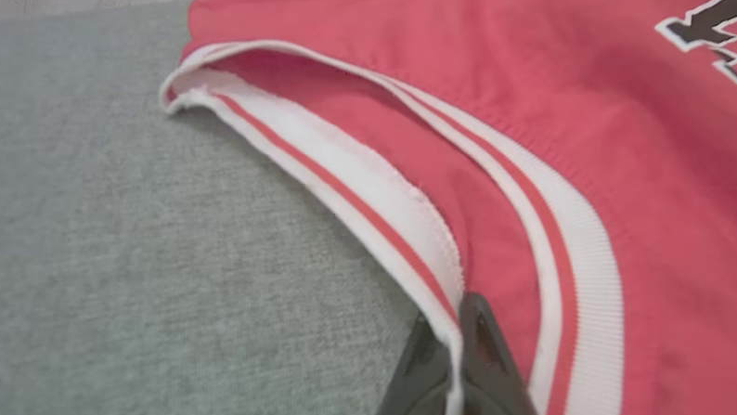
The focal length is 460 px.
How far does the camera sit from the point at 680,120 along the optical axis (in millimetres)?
117

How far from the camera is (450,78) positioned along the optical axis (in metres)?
0.147

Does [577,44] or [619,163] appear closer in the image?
[619,163]

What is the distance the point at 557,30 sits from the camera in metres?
0.145

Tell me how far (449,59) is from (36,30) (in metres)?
0.138

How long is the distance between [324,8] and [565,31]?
0.085 meters

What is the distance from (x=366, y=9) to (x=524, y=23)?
0.057 meters

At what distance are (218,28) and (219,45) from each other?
0.013 meters

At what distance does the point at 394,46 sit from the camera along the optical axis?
0.516 feet

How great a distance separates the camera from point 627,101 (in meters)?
0.128

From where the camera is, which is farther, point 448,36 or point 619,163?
point 448,36

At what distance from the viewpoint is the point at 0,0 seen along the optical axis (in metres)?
0.904

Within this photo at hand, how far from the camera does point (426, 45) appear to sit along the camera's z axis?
0.514 ft

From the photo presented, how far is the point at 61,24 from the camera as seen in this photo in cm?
18.0

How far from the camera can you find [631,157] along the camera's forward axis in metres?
0.120

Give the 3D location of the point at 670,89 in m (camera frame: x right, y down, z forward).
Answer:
(0.085, -0.034, 0.120)

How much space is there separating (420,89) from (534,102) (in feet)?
0.114

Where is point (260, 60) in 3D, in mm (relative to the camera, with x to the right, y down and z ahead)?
(-34, -47, 162)

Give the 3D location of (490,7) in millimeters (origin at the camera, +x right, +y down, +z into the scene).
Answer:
(42, -68, 159)

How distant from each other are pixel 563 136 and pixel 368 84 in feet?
0.204
